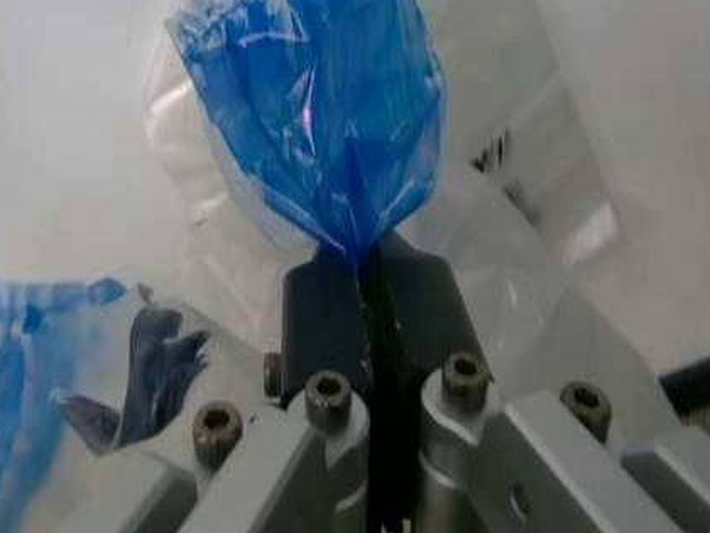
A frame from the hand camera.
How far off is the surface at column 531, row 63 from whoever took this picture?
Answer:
Depth: 41.9 cm.
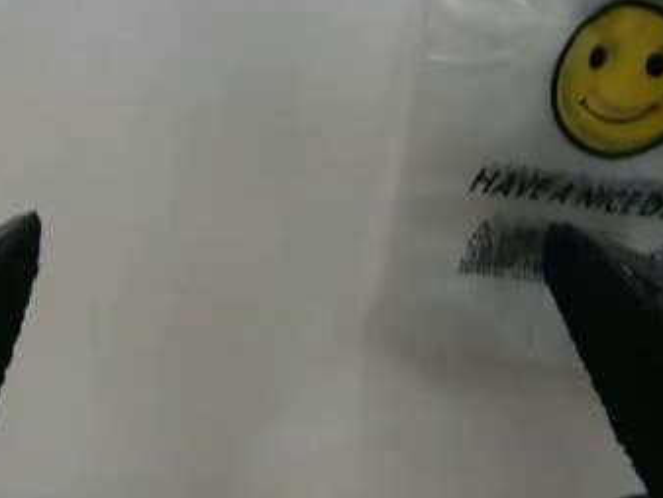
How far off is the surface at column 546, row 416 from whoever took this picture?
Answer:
Depth: 61.8 cm.
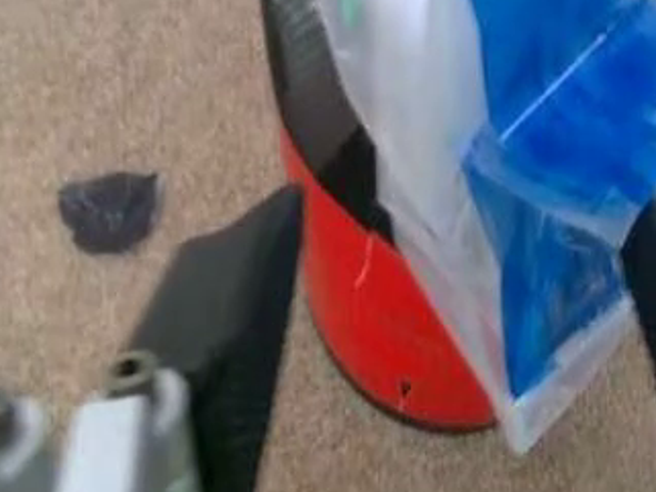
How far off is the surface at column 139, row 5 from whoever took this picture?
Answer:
Depth: 51.8 cm.
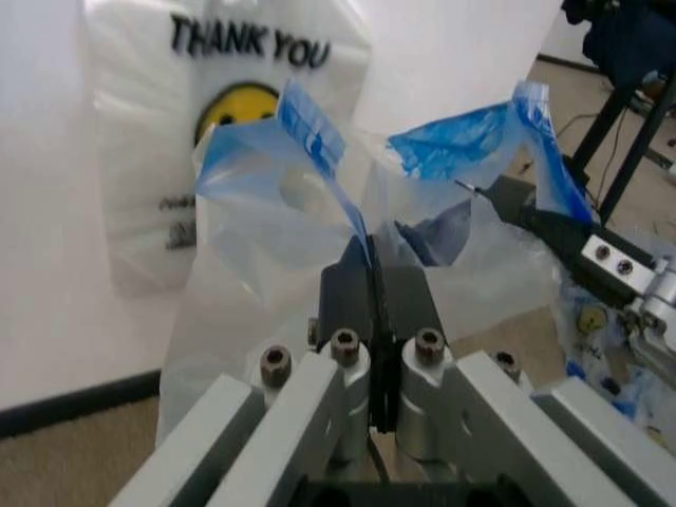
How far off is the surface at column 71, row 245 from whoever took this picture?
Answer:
Depth: 41.4 cm.
